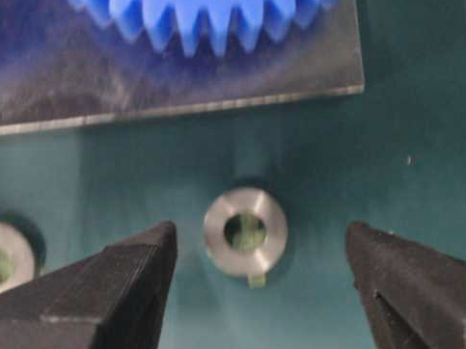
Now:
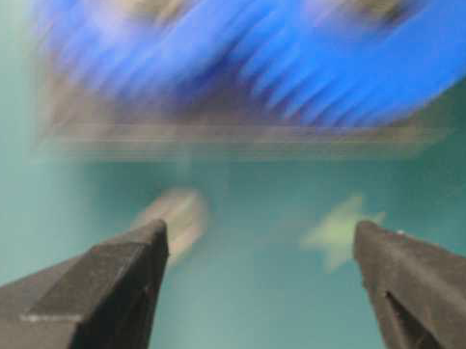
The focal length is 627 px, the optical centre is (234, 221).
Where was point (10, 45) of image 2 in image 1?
out of view
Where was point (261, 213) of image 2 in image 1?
hidden
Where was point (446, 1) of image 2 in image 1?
out of view
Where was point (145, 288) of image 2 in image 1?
on the gripper
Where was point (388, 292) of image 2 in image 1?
on the gripper
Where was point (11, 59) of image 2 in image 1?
out of view
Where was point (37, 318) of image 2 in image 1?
on the gripper
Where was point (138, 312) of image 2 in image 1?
on the gripper
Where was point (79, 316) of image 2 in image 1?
on the gripper
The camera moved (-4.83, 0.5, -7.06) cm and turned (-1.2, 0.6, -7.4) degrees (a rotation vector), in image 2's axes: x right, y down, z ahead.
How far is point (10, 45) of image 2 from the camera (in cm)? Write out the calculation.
Same point in image 1: out of view, so can't triangulate
Depth ≈ 23.7 cm
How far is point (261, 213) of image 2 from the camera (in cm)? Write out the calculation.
Same point in image 1: hidden, so can't triangulate
Depth ≈ 24.7 cm
